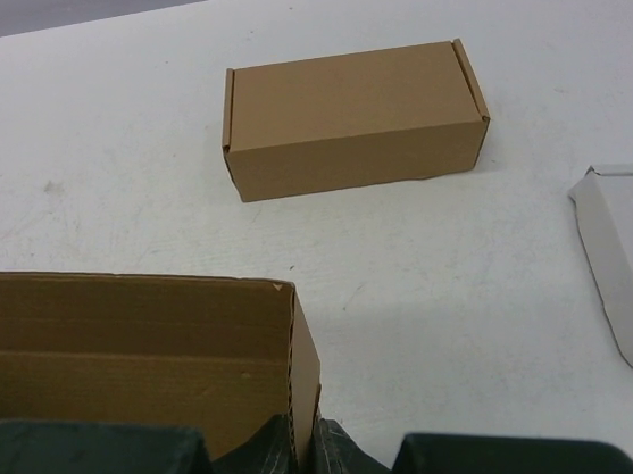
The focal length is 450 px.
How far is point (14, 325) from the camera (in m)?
0.180
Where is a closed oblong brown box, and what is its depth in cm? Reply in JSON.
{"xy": [352, 117], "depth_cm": 30.1}
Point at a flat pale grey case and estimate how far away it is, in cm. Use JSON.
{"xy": [623, 259], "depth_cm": 24.6}
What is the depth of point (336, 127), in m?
0.298
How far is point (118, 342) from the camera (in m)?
0.182
